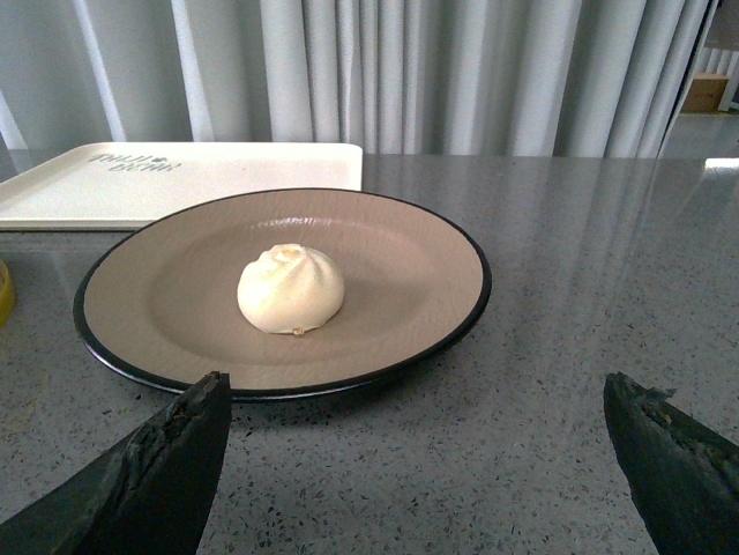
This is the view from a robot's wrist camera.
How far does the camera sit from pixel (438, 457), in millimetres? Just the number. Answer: 207
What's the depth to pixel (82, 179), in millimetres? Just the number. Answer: 544
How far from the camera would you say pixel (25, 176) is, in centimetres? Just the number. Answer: 51.7
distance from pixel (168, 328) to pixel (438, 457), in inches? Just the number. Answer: 6.1
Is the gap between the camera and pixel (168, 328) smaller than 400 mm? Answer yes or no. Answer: yes
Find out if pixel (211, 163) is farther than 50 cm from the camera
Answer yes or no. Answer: yes
